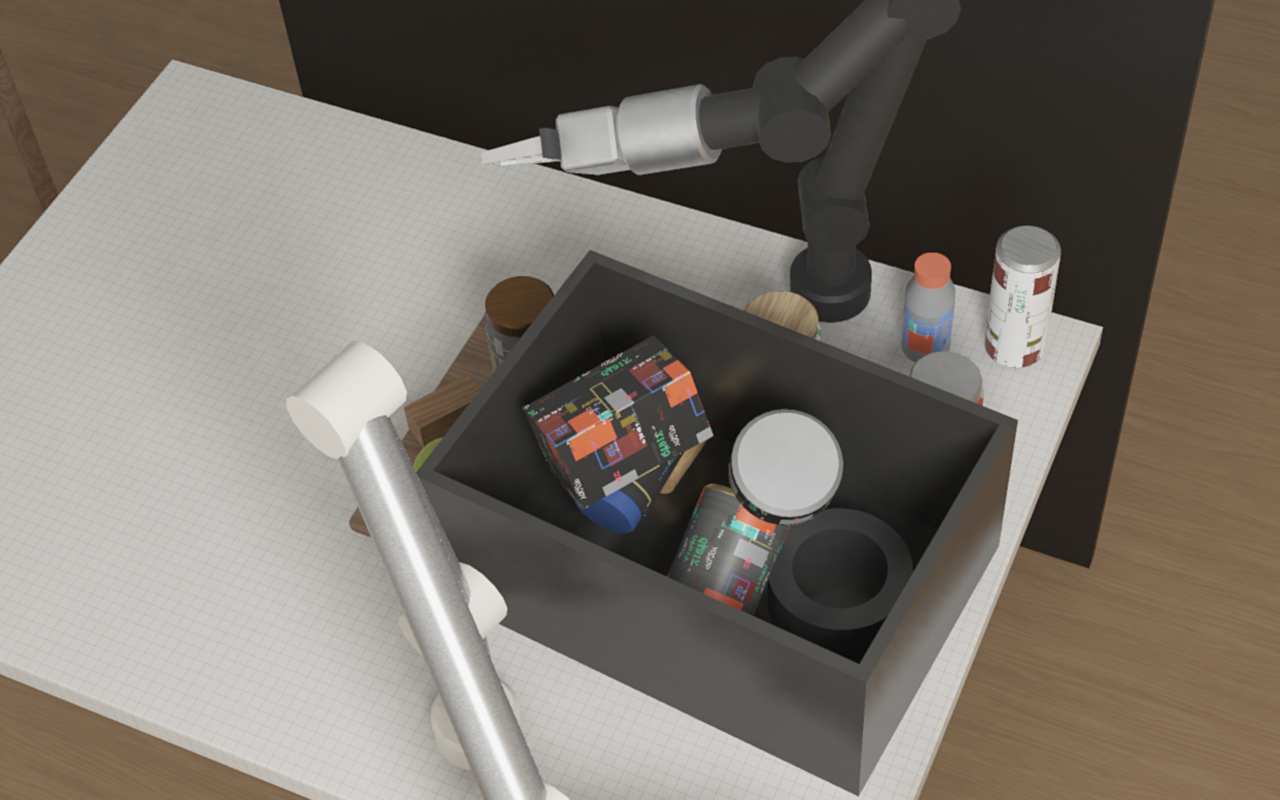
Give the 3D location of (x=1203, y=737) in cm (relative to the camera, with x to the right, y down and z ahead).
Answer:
(63.7, 38.2, 230.7)

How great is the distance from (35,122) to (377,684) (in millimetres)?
1692

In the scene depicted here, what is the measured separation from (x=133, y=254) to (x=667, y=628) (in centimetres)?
72.8

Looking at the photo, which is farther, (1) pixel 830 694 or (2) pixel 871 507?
(2) pixel 871 507

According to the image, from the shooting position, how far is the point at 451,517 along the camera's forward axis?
1564 millimetres

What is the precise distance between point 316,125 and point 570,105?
31.0 centimetres

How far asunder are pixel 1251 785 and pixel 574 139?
3.792ft

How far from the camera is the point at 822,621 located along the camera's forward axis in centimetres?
158.6

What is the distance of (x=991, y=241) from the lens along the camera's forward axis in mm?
2100

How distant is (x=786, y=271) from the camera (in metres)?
1.882

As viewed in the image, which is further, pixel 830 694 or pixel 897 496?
pixel 897 496

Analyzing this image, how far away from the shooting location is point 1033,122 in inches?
76.89

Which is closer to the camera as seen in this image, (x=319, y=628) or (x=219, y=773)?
(x=319, y=628)

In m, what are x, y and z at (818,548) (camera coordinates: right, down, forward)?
(0.145, 0.121, 1.656)

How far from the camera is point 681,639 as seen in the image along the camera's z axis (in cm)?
151.2

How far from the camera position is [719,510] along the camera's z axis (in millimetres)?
1578

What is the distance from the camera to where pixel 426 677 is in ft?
5.360
